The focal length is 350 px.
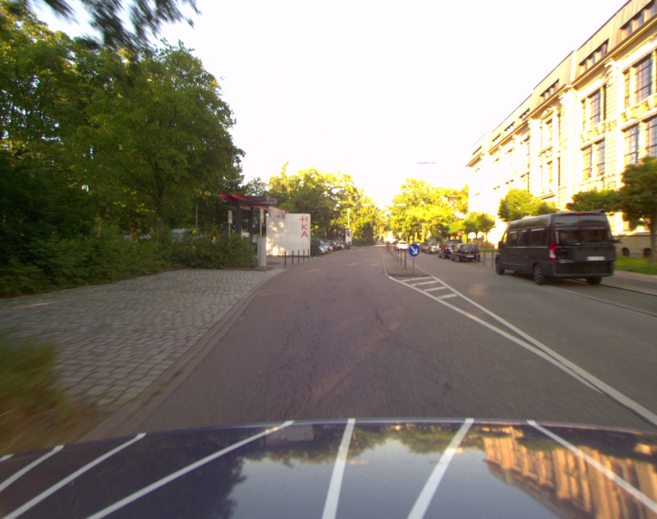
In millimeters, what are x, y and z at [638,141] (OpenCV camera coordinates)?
(23187, -8737, 24104)

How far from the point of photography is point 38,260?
35.1 feet

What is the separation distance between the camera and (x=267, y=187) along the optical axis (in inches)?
2348

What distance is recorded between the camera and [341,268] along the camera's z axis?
20.3 meters

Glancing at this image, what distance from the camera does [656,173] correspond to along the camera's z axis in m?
14.9

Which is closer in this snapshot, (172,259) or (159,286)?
(159,286)

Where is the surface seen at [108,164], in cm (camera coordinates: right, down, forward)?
(-1071, -466, 1774)

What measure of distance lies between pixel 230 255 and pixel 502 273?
13518 millimetres

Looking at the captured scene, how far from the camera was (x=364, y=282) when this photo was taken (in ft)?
47.8

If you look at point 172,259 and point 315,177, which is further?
point 315,177

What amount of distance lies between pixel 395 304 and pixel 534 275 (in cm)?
639

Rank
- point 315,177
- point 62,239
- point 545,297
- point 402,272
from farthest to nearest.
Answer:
1. point 315,177
2. point 402,272
3. point 62,239
4. point 545,297

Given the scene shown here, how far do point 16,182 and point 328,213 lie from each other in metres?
44.4

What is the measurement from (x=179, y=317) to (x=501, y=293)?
31.6 ft

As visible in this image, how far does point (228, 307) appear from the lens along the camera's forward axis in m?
9.46

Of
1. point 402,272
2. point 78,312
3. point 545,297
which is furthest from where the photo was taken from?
point 402,272

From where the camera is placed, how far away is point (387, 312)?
8.53 m

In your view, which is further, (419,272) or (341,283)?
(419,272)

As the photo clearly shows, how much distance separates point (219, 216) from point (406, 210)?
35.0 m

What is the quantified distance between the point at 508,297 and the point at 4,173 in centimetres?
1546

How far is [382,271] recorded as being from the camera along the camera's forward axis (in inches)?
736

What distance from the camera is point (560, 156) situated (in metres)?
34.1

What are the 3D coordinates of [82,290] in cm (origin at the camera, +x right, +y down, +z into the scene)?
(-790, 98, 1196)
